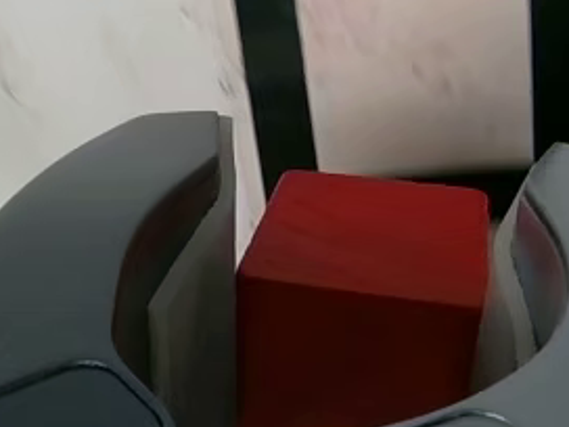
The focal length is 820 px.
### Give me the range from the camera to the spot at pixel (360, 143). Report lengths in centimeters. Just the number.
24.2

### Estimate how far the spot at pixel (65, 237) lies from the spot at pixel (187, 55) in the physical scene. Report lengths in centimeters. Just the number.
15.7

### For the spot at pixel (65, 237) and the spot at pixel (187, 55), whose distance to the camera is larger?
spot at pixel (187, 55)

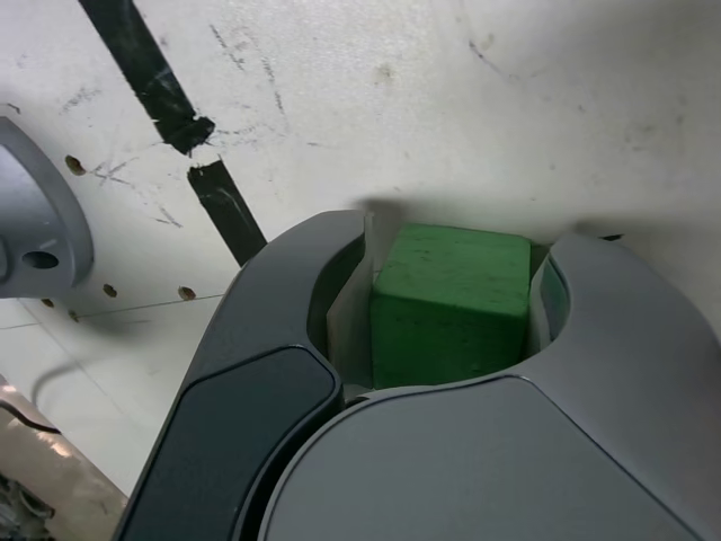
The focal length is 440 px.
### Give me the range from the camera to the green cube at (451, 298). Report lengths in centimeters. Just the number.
10.7

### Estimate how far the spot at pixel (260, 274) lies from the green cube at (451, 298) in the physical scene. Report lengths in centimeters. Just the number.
4.6

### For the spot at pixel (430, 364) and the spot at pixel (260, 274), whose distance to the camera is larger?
spot at pixel (430, 364)

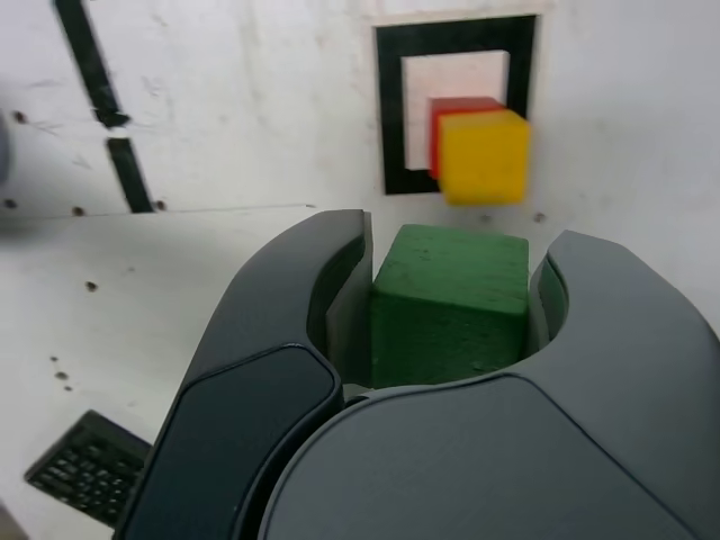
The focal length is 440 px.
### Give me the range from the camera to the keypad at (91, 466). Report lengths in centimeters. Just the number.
44.2

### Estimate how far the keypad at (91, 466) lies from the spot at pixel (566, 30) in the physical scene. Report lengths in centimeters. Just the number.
55.2

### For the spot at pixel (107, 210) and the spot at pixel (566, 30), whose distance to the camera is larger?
spot at pixel (107, 210)

